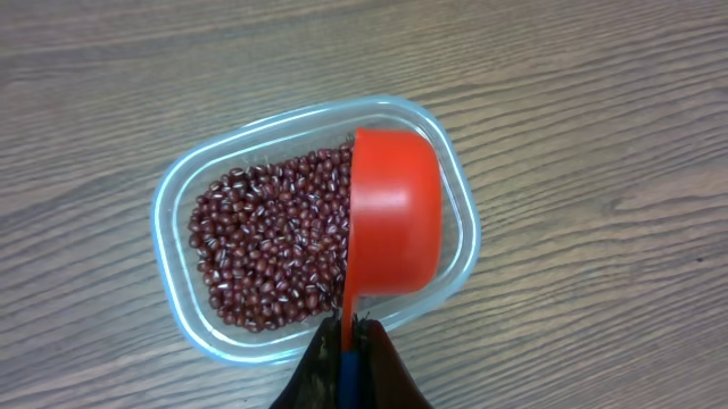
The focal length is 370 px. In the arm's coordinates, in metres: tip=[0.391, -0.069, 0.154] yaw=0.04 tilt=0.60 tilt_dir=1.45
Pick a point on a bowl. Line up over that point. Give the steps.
Bowl: pixel (316, 126)
Going straight down, the gripper lands at: (338, 296)
Error right in the image ≈ -0.014 m
Error up in the image ≈ 0.091 m
Image right, in the arm's axes = (cos(yaw), sin(yaw)) = (cos(0.04), sin(0.04)) = (0.999, 0.040)
Image up, in the arm's axes = (-sin(yaw), cos(yaw)) = (-0.040, 0.999)
Move = error right * image right + error up * image up = -0.014 * (0.999, 0.040) + 0.091 * (-0.040, 0.999) = (-0.018, 0.090) m
New position = tip + move = (0.391, -0.069) + (-0.018, 0.090) = (0.373, 0.021) m
Length of the move = sqrt((-0.018)^2 + 0.090^2) = 0.092 m
Lined up before the move (within 0.02 m)? 0.092 >= 0.02, so no
